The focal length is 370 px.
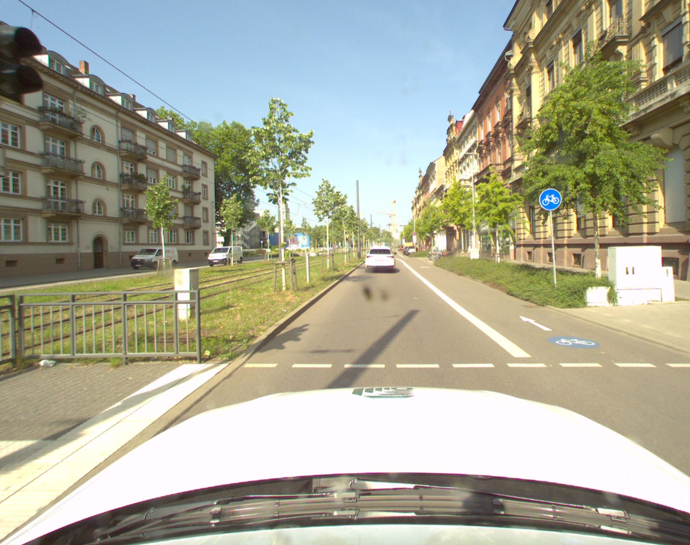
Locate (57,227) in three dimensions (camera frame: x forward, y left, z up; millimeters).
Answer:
(30527, 21816, 3496)

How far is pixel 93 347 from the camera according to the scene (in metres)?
5.75

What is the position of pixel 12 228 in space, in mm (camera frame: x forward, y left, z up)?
(27103, 22191, 3070)

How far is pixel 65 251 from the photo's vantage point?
102 feet

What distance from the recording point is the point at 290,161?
11745 millimetres

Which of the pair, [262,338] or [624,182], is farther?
[624,182]

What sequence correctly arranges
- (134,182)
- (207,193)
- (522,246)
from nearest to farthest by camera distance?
(522,246) < (134,182) < (207,193)

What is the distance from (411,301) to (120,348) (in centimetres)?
674

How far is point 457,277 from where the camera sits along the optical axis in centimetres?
1845

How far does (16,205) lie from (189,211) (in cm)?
2252

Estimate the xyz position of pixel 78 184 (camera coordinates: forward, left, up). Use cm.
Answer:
(3193, 2148, 714)

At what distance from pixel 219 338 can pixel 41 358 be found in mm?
2367

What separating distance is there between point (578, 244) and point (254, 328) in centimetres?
1952

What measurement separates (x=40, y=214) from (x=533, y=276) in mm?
33132

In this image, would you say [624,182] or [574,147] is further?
[574,147]

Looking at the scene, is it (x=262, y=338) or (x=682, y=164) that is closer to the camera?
(x=262, y=338)

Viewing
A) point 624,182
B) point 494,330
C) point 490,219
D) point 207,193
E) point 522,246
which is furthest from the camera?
point 207,193

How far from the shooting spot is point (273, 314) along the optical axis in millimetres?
8139

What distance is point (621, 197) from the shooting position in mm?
9988

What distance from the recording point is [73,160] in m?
31.4

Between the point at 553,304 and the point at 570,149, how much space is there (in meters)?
4.92

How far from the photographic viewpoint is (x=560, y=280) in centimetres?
1033

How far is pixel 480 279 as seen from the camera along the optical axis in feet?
53.0
